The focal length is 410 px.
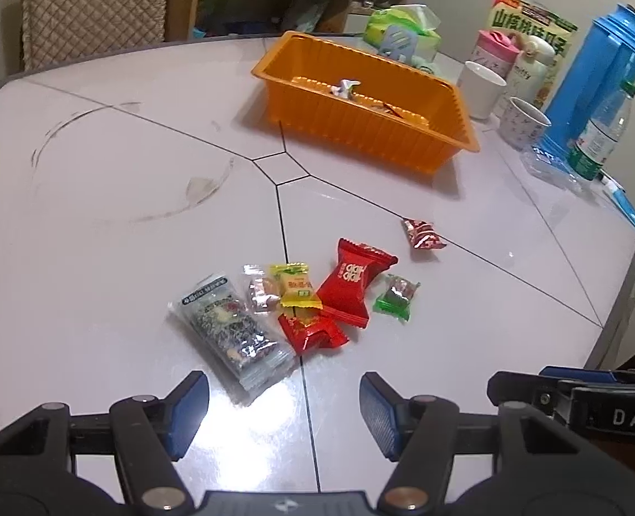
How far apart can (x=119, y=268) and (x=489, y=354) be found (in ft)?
1.06

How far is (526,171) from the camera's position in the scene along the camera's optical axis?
0.62m

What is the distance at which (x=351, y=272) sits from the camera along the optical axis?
1.052 feet

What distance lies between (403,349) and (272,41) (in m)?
0.63

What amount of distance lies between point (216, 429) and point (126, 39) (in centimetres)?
120.2

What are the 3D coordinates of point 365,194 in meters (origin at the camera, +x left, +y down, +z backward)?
(-0.052, -0.069, -0.444)

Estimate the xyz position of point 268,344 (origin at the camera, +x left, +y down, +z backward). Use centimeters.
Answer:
(3.2, 5.7, -26.7)

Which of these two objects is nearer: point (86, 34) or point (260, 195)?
point (260, 195)

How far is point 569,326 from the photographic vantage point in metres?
0.40

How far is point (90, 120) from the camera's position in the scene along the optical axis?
0.42 metres

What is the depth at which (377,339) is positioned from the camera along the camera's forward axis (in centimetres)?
32.4

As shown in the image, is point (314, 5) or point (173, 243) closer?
point (173, 243)

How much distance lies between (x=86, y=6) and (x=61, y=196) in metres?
0.93

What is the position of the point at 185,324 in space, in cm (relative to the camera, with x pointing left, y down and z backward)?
(9.5, 4.8, -28.6)

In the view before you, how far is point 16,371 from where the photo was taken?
0.22m

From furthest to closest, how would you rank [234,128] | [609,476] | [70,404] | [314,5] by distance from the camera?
1. [314,5]
2. [234,128]
3. [70,404]
4. [609,476]

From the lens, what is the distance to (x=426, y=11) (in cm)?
73.8

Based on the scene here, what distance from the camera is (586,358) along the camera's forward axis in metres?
0.38

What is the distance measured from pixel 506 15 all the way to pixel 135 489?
0.99 metres

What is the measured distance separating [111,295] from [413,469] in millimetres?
276

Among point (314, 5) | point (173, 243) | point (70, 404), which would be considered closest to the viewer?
point (70, 404)

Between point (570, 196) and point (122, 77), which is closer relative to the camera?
point (122, 77)

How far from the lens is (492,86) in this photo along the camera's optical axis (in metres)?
0.64
